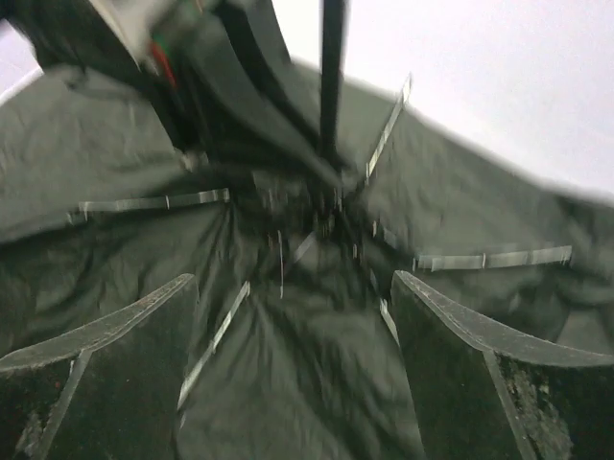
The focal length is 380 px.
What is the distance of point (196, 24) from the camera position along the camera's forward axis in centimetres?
15.9

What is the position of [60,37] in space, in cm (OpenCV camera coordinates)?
(-12.7, -9.9, 19.1)

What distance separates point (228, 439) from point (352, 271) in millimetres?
173

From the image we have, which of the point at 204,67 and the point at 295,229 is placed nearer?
the point at 204,67

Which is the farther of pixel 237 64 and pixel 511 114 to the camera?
pixel 511 114

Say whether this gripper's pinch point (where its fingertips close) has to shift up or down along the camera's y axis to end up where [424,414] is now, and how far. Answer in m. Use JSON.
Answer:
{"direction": "down", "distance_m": 0.031}

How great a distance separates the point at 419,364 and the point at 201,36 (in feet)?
0.499

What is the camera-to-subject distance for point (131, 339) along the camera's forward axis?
0.089 metres

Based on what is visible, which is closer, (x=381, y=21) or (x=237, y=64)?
(x=237, y=64)

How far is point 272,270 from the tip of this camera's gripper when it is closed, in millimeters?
209

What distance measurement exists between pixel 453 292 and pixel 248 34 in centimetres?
27.7

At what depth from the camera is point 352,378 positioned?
308mm

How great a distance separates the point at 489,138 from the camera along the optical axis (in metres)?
0.561

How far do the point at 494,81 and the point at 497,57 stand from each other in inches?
1.23

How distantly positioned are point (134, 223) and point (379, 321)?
25.2 cm

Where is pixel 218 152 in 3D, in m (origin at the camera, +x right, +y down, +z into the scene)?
(-0.055, -0.048, 0.228)

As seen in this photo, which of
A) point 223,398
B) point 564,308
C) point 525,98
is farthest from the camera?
point 525,98

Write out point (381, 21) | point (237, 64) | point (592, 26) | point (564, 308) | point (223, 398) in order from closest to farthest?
point (237, 64)
point (223, 398)
point (564, 308)
point (592, 26)
point (381, 21)

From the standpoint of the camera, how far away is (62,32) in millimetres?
188

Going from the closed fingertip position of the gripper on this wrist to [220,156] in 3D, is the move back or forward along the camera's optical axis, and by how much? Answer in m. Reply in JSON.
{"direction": "forward", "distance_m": 0.082}

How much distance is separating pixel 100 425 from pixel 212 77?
141 millimetres

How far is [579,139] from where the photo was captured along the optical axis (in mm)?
460

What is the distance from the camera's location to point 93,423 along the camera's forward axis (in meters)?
0.074

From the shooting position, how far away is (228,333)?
1.062 feet

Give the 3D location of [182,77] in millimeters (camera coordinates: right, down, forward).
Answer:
(-57, -69, 167)

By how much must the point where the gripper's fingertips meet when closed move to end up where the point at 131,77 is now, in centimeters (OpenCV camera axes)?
(-7.9, -9.4, 3.0)

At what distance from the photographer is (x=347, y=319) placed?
0.332 metres
